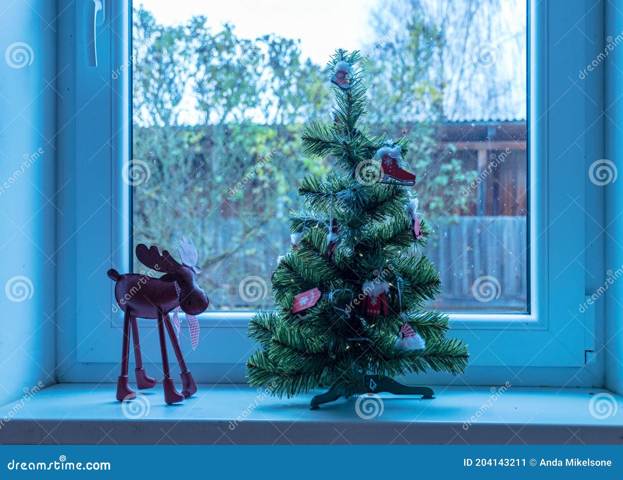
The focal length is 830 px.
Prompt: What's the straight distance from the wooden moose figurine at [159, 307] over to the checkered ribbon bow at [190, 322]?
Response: 0.06 meters

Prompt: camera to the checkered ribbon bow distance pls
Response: 1.25 meters

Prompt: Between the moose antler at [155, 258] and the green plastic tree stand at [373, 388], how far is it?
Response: 0.37 meters

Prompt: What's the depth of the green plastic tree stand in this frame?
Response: 1.21 meters

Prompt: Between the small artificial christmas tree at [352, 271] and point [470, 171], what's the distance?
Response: 0.33 meters

